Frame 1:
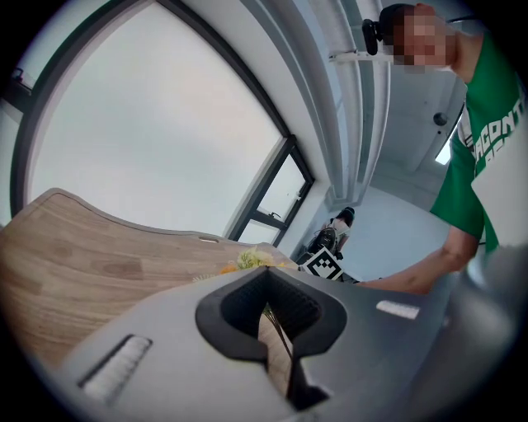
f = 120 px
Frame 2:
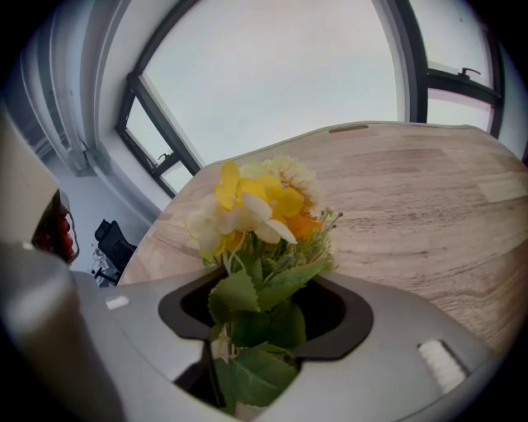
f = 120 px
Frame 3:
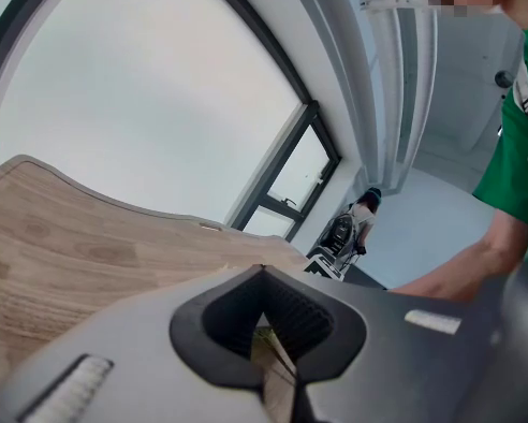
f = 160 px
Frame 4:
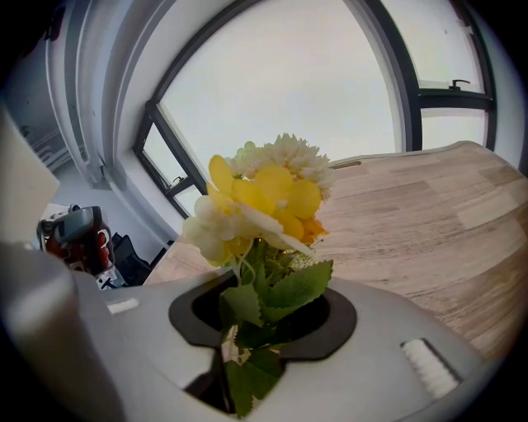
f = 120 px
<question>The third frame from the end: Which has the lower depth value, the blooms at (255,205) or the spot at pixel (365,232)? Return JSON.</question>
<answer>{"result": "blooms at (255,205)"}</answer>
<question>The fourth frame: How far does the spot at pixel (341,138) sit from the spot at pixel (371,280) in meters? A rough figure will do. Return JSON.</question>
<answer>{"result_m": 0.8}</answer>
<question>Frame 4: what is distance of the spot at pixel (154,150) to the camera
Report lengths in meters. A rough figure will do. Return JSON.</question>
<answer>{"result_m": 1.2}</answer>
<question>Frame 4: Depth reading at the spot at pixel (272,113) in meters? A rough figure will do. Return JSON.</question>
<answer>{"result_m": 0.7}</answer>
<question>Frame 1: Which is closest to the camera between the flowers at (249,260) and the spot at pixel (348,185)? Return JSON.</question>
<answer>{"result": "flowers at (249,260)"}</answer>
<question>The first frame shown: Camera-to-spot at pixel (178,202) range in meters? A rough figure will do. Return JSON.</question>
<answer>{"result_m": 0.8}</answer>
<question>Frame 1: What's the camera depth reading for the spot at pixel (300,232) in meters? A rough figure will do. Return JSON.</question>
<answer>{"result_m": 1.8}</answer>
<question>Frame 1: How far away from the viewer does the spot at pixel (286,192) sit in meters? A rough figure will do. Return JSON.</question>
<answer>{"result_m": 1.6}</answer>
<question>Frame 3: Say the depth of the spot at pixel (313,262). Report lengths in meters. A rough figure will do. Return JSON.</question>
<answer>{"result_m": 0.3}</answer>
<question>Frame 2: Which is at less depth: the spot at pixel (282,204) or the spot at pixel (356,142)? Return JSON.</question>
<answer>{"result": "spot at pixel (282,204)"}</answer>
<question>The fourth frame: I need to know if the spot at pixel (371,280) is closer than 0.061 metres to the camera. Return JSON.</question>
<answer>{"result": false}</answer>
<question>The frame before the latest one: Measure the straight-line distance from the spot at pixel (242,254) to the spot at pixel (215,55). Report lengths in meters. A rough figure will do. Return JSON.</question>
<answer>{"result_m": 1.0}</answer>
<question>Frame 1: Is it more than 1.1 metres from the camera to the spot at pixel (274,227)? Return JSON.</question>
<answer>{"result": true}</answer>
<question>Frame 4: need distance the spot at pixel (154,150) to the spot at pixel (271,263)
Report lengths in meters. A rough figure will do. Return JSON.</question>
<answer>{"result_m": 2.0}</answer>
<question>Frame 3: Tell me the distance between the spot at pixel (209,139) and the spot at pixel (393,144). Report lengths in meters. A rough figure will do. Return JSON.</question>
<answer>{"result_m": 1.6}</answer>
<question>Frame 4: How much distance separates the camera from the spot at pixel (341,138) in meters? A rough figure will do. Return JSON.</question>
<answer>{"result_m": 0.6}</answer>
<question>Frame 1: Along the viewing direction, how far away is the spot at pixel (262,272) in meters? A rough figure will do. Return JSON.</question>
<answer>{"result_m": 0.1}</answer>
